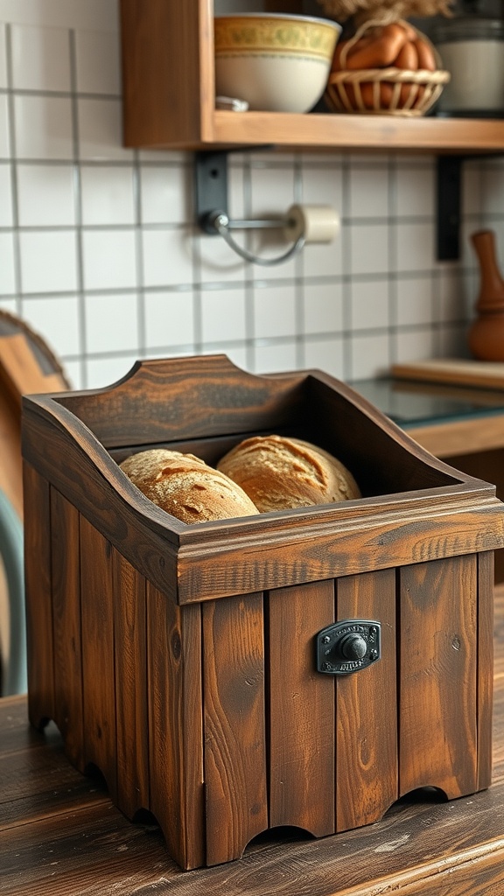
Measured point to point, the black metal clasp @ (x=348, y=646) and the ceramic bowl @ (x=274, y=59) are 1.2 m apart.
Measured from the camera, the ceramic bowl is 2.5 m away.
Looking through the camera, the wicker basket is about 2.6 m away.
Along the camera's viewing axis, pixel (x=463, y=205) is 3.1 m out.
The crusty bread loaf @ (x=287, y=473) has a depth from the camera of 1.6 m.
Measured from the camera, the farther of pixel (x=183, y=711) and pixel (x=83, y=93) is pixel (x=83, y=93).
The range from the camera to the black metal clasp is 1.5 m.
